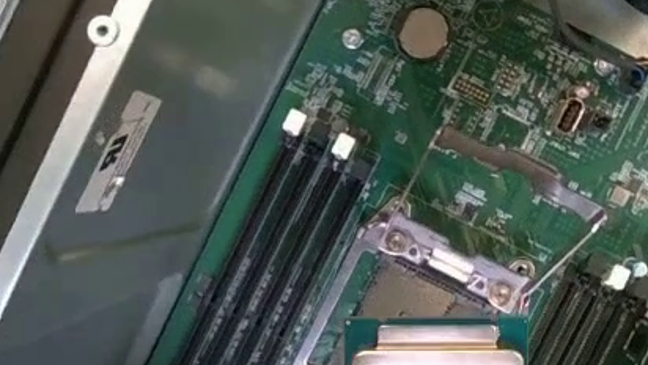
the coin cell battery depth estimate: 243 millimetres
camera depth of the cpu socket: 245 millimetres
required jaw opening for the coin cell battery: 19 millimetres
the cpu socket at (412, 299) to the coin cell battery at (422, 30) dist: 106 millimetres
